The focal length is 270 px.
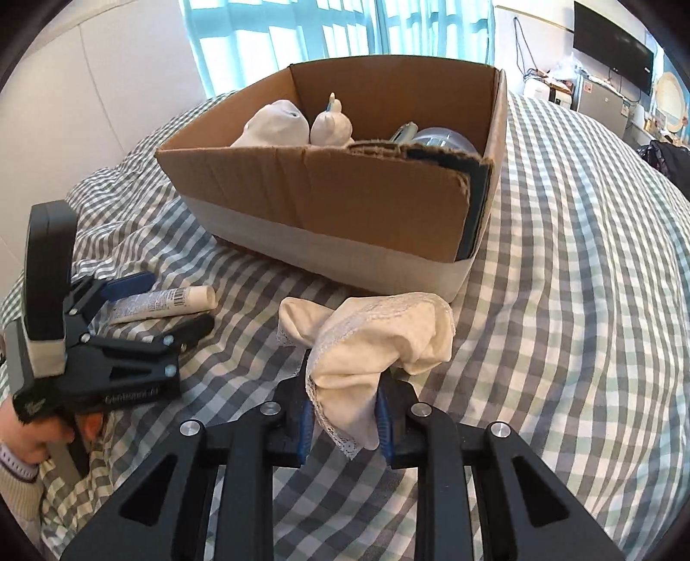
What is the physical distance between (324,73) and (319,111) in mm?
50

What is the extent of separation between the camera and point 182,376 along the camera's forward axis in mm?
144

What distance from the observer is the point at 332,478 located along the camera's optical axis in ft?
0.336

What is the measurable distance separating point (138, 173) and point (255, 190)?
1.569 ft

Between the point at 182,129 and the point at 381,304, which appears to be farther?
the point at 182,129

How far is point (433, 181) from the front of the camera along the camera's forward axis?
75mm

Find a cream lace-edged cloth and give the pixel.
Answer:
(379, 345)

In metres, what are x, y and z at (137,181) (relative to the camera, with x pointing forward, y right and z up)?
(0.349, -0.382, 0.199)

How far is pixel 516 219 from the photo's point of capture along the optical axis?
0.586ft

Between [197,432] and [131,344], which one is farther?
[131,344]

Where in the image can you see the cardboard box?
(345, 207)

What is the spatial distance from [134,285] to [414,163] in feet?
0.787

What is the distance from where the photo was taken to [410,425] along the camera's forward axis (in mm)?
73

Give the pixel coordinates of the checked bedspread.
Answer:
[582,301]

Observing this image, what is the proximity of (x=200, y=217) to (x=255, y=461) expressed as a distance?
0.192 m

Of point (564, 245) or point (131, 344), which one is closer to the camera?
point (131, 344)

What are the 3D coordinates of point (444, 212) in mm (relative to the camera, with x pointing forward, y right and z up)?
(83, 34, 26)

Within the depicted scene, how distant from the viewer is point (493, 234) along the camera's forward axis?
0.177 meters

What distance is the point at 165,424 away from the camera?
118mm

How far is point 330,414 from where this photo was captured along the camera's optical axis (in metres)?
0.090
